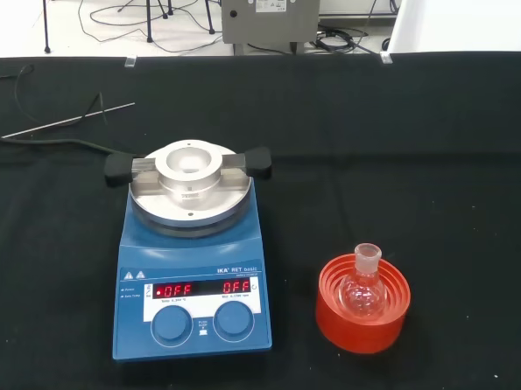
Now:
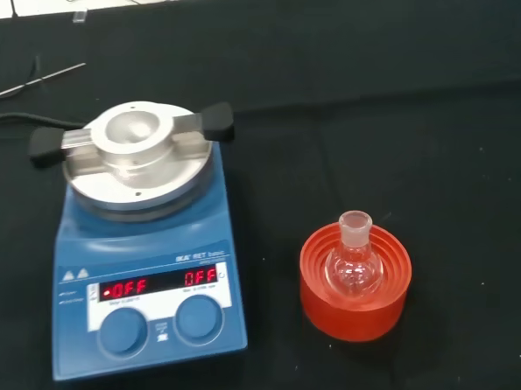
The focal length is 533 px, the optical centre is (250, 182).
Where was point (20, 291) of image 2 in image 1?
[79, 288]
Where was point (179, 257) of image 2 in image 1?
[220, 269]
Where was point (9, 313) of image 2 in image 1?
[70, 305]
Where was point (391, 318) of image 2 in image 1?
[391, 335]
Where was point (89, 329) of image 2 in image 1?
[144, 319]
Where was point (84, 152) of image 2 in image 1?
[147, 177]
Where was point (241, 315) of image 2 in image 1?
[268, 320]
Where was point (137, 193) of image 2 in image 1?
[190, 214]
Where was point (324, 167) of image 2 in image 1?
[339, 209]
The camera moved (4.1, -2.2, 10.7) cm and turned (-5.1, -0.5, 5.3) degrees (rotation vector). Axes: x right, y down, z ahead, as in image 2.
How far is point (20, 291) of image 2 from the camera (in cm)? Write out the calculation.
Match in image 1: (79, 288)
Lens distortion: small
With the camera's turn undone = (79, 288) rotated by (5.1, 0.5, -5.3) degrees = (95, 254)
Disparity in x = 95 - 20 = 75 px
Pixels from centre = 95 - 250 = -155 px
Depth = (focal length * move right - pixels from centre * move ahead) / disparity = (533 * 4.1 - (-155) * 10.7) / 75 = (2185.3 - (-1658.5)) / 75 = 3843.8 / 75 = 51.3 cm
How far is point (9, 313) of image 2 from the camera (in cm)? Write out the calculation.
Match in image 1: (70, 305)
Lens distortion: small
With the camera's turn undone = (70, 305) rotated by (5.1, 0.5, -5.3) degrees = (88, 271)
Disparity in x = 88 - 9 = 79 px
Pixels from centre = 88 - 250 = -162 px
Depth = (focal length * move right - pixels from centre * move ahead) / disparity = (533 * 4.1 - (-162) * 10.7) / 79 = (2185.3 - (-1733.4)) / 79 = 3918.7 / 79 = 49.6 cm
